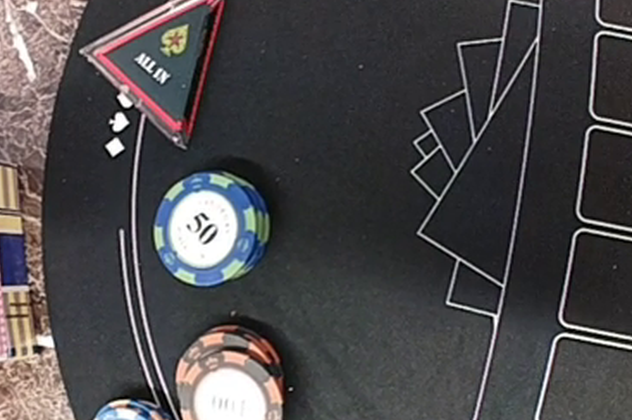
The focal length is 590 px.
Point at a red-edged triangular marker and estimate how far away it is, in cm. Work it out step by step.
Pixel: (155, 59)
Endpoints: (133, 99), (220, 11)
Span in the image = sqrt((220 - 133)**2 + (99 - 11)**2) = 124 px
Real span ~ 5.0 cm
Depth = focal length * real span / span in the image = 590 * 5.0 / 124 = 23.8 cm
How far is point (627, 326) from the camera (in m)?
0.173
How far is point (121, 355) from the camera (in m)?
0.233
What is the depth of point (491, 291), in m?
0.188
